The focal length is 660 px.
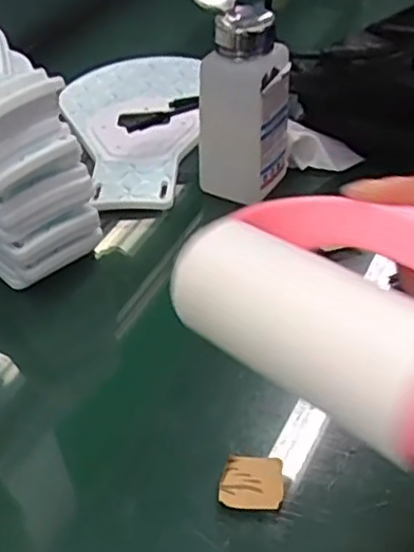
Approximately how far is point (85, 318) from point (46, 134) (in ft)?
0.540

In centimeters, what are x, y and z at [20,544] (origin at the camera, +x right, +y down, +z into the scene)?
(-13.6, 19.5, 44.6)

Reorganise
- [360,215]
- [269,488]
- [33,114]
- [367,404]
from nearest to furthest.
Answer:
[367,404], [360,215], [269,488], [33,114]

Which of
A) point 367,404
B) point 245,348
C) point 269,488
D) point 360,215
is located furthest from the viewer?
point 269,488

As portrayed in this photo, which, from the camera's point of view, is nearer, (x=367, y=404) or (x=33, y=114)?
(x=367, y=404)

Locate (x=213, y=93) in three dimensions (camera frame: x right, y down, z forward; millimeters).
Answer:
(4, -129, 503)

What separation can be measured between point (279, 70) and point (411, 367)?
1.090 feet

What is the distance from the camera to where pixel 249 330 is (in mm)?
221

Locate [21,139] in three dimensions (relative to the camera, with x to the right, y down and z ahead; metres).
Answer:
(-0.115, -0.083, 0.417)

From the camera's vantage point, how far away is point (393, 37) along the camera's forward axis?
0.550 metres

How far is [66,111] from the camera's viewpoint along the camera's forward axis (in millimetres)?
648

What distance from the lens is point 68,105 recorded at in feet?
2.136

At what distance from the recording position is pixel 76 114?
2.095 feet

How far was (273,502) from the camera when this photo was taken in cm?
33.1

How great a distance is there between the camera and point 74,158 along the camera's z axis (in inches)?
17.59

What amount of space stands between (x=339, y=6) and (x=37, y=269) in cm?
118.9

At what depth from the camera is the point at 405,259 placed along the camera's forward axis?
0.240 m

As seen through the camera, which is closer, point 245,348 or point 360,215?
point 245,348

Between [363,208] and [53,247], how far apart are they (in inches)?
10.39

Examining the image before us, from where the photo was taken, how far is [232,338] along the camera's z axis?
0.226m

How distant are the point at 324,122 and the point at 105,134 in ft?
0.636

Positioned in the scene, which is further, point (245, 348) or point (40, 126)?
point (40, 126)
